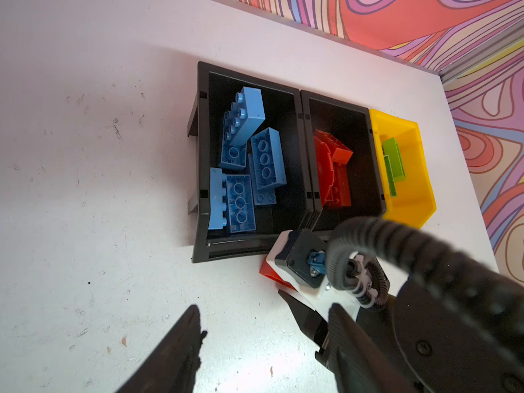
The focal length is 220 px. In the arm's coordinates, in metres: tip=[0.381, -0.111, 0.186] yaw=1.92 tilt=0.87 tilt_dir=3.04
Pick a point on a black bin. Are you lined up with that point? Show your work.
Black bin: pixel (307, 142)
Going straight down, the gripper lands at: (193, 284)
Gap right in the picture ≈ 0.101 m
Gap up in the picture ≈ 0.145 m
Picture right, in the arm's axes = (cos(yaw), sin(yaw)) = (cos(1.92), sin(1.92)) = (-0.342, 0.940)
Picture up, in the arm's axes = (-sin(yaw), cos(yaw)) = (-0.940, -0.342)
Move = gap right × picture right + gap up × picture up = 0.101 × (-0.342, 0.940) + 0.145 × (-0.940, -0.342) = (-0.171, 0.045) m
Target = tip + move = (0.381, -0.111) + (-0.171, 0.045) = (0.210, -0.066) m
Length of the move = √((-0.171)² + 0.045²) = 0.177 m
Lined up (within 0.02 m)? 0.177 ≥ 0.02, so no
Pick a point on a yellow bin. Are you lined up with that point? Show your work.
Yellow bin: pixel (415, 190)
Going straight down, the gripper lands at: (193, 284)
Gap right in the picture ≈ 0.343 m
Gap up in the picture ≈ 0.130 m
Picture right, in the arm's axes = (cos(yaw), sin(yaw)) = (cos(1.92), sin(1.92)) = (-0.342, 0.940)
Picture up, in the arm's axes = (-sin(yaw), cos(yaw)) = (-0.940, -0.342)
Move = gap right × picture right + gap up × picture up = 0.343 × (-0.342, 0.940) + 0.130 × (-0.940, -0.342) = (-0.240, 0.278) m
Target = tip + move = (0.381, -0.111) + (-0.240, 0.278) = (0.141, 0.167) m
Length of the move = √((-0.240)² + 0.278²) = 0.367 m
Lined up (within 0.02 m)? 0.367 ≥ 0.02, so no
